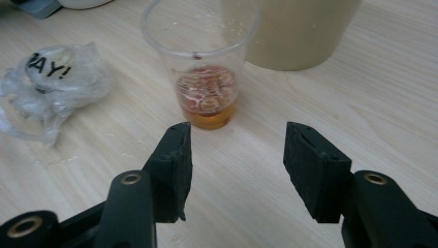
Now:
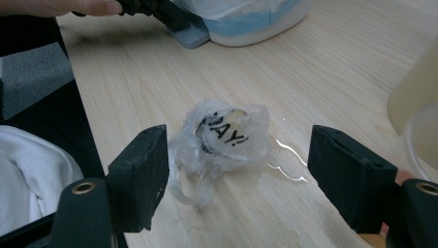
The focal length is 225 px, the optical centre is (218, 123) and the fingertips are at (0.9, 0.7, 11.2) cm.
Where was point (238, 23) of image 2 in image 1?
out of view
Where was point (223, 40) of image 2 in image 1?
[74, 4]
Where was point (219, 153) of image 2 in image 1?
[50, 88]
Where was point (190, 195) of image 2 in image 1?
[38, 134]
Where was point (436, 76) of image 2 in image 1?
out of view
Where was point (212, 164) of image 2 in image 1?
[55, 105]
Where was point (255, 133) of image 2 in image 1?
[77, 62]
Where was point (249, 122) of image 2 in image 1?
[68, 52]
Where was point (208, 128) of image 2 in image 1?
[27, 66]
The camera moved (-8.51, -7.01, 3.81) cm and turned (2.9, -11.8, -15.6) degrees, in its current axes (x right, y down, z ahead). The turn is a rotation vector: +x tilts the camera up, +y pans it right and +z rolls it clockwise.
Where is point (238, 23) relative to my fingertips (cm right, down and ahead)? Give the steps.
Same point in image 1: out of view, so can't triangulate
Depth by eye: about 25.5 cm
Right of the camera = (x - centre x) * depth / focal length = (238 - 218) * 25.5 / 225 = 2.3 cm
Down from the camera = (y - centre y) * depth / focal length = (23 - 123) * 25.5 / 225 = -11.3 cm
Offset = (right, down, depth) - fingertips = (2.3, -11.3, 25.5) - (0.9, 0.7, 11.2) = (1.4, -12.0, 14.3) cm
Between the fingers? no
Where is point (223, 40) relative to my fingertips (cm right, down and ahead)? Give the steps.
Same point in image 1: (74, 4)
Lens distortion: small
With the camera's turn undone = (74, 4) rotated by (-2.9, 11.8, 15.6) degrees = (165, 3)
Parallax in x = 165 - 223 = -58 px
Pixels from centre = 165 - 218 = -53 px
Depth = (focal length * move right - pixels from centre * move ahead) / parallax = (225 * (-8.51) - (-53) * 3.81) / (-58) = (-1914.75 - (-201.93)) / (-58) = -1712.82 / (-58) = 29.5 cm
Right of the camera = (x - centre x) * depth / focal length = (223 - 218) * 29.5 / 225 = 0.7 cm
Down from the camera = (y - centre y) * depth / focal length = (40 - 123) * 29.5 / 225 = -10.9 cm
Offset = (right, down, depth) - fingertips = (0.7, -10.9, 29.5) - (0.9, 0.7, 11.2) = (-0.2, -11.6, 18.3) cm
Between the fingers? no
